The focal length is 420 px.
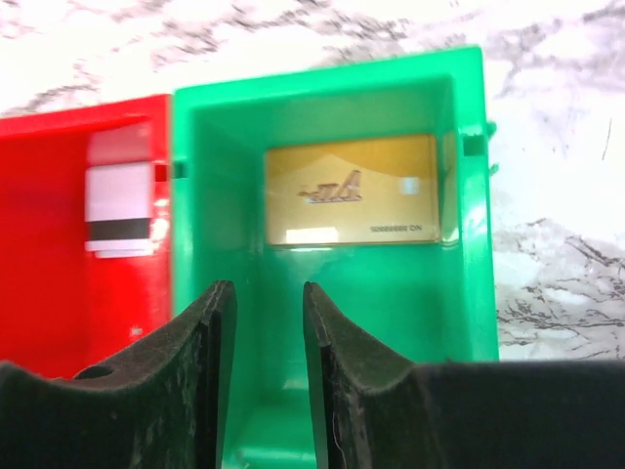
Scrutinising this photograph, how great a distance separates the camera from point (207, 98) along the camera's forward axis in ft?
0.544

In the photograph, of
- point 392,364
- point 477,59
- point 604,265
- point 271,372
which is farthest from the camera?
point 271,372

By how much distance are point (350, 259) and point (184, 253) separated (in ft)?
0.309

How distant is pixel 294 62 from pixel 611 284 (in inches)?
7.79

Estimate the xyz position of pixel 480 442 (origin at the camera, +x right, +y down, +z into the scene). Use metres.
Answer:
(0.012, 0.015, 0.031)

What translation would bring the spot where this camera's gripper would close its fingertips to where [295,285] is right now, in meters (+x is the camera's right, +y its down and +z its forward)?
(0.006, 0.009, 0.086)

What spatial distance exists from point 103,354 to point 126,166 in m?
0.119

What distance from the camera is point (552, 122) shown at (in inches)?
8.38

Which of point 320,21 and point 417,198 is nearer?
point 417,198

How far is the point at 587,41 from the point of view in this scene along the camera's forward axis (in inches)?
8.33

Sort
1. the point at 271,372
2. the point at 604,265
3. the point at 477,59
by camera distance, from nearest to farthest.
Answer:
the point at 477,59 < the point at 604,265 < the point at 271,372

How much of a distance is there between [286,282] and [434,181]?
0.094 meters

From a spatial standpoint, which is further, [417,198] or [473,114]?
[417,198]

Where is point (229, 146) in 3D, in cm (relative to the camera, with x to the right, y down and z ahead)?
(-4.0, -4.2, 20.0)

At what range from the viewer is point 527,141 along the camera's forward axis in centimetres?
21.5

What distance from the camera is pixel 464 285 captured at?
147 mm

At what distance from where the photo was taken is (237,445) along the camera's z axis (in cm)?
19.5

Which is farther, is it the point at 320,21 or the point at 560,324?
the point at 320,21

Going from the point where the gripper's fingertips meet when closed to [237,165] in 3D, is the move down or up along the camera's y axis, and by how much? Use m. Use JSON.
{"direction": "up", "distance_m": 0.054}

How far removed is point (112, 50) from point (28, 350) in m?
0.197

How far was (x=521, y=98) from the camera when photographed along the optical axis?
217 mm

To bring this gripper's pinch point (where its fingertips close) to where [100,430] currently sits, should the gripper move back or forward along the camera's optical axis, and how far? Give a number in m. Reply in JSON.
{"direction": "back", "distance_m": 0.101}

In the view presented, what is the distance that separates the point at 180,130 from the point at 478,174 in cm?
11.3

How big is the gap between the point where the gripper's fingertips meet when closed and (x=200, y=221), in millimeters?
48

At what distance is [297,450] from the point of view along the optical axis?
0.187 meters

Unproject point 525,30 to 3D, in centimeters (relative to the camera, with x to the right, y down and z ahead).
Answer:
(10.6, -10.2, 21.8)

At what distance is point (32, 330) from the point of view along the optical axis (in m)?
0.223
